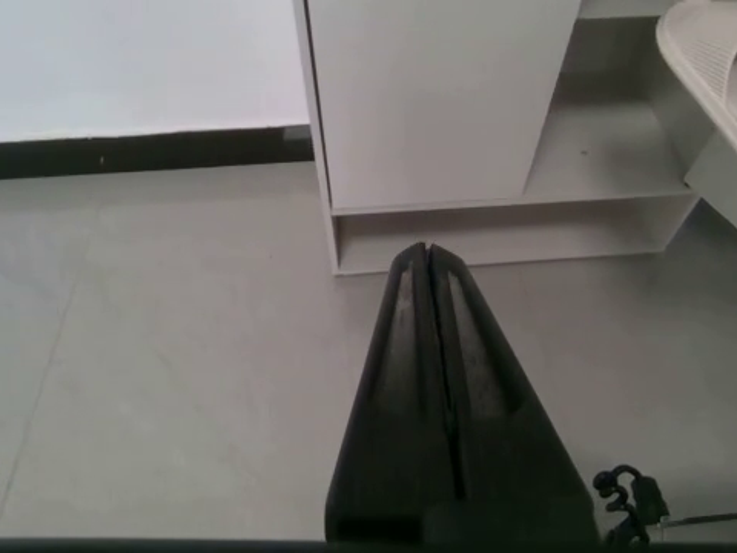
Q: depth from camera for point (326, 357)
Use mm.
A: approx. 581 mm
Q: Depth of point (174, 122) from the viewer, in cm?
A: approx. 68.9 cm
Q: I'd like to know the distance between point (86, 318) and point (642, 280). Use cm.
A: approx. 69.4 cm
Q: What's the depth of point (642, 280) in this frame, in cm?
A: approx. 63.7 cm
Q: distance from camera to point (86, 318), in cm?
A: approx. 61.1 cm
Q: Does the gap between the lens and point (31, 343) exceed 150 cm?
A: nope
